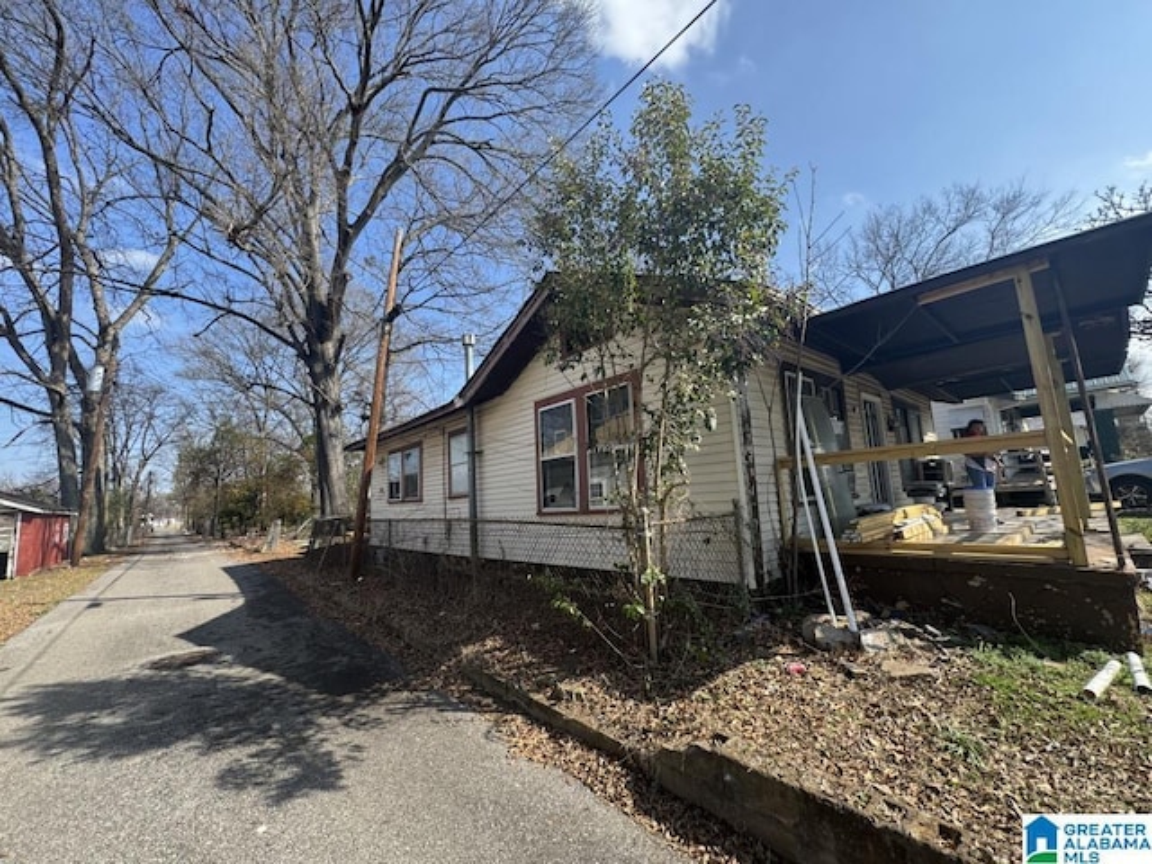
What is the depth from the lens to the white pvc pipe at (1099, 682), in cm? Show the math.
Opposite edges: (1118, 660), (1087, 698)
Real span parallel to the image plane ≈ 30.9 cm
Span in the image = √((1118 − 1087)² + (698 − 660)²) = 49 px
Focal length ≈ 540 px
Depth = focal length × real span ÷ span in the image = 540 × 30.9 ÷ 49 = 340.5 cm
